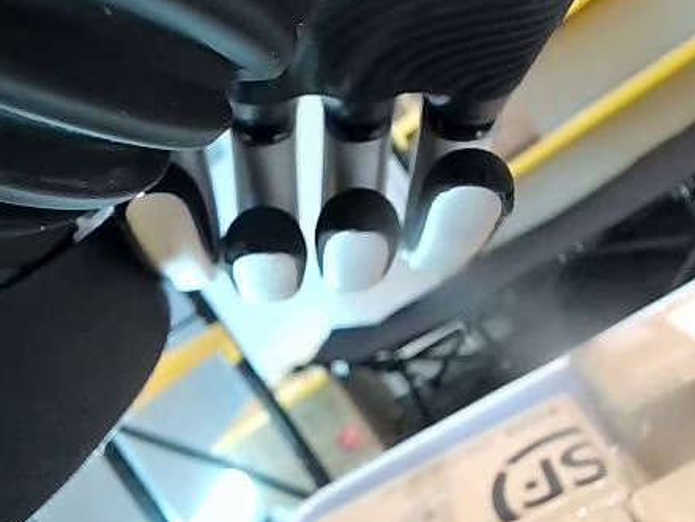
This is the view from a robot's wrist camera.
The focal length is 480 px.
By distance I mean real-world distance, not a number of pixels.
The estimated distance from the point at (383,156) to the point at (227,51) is 0.062 m.
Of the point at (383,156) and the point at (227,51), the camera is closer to the point at (227,51).
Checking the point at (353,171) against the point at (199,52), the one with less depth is the point at (199,52).
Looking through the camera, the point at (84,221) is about 0.089 m away.
